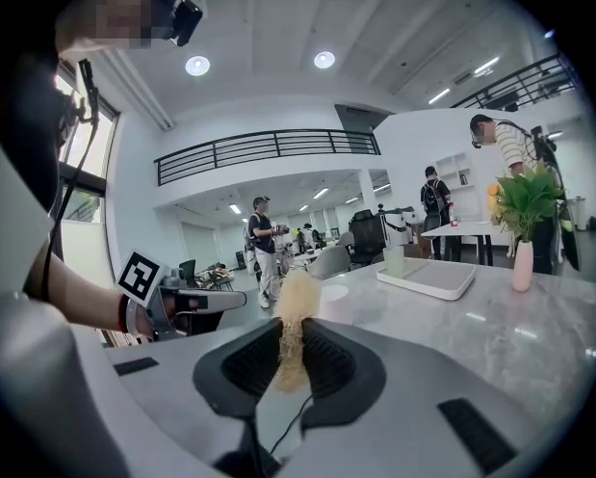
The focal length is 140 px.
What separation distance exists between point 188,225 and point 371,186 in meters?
5.13

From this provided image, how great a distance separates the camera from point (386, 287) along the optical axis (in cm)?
42.9

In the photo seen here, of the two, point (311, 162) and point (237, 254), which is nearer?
point (311, 162)

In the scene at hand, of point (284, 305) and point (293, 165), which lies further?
point (293, 165)

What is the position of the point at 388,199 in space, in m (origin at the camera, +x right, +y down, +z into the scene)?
(3.096, -1.349, 4.488)

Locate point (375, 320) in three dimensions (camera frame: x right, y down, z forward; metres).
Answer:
(0.186, 0.191, 0.295)

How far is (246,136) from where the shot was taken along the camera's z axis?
9.413ft

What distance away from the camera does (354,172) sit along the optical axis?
348.8cm

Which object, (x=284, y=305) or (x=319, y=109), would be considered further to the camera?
(x=319, y=109)

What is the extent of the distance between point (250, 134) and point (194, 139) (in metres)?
1.36

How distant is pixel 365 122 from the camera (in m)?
3.71

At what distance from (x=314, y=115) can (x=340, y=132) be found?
841mm

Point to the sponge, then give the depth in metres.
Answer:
[293, 310], 0.099 metres

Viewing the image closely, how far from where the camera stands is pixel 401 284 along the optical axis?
40.3cm

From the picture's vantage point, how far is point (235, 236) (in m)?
5.33

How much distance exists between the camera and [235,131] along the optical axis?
2832 mm

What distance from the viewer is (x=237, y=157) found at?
112.51 inches

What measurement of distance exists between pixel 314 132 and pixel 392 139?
2.01 m
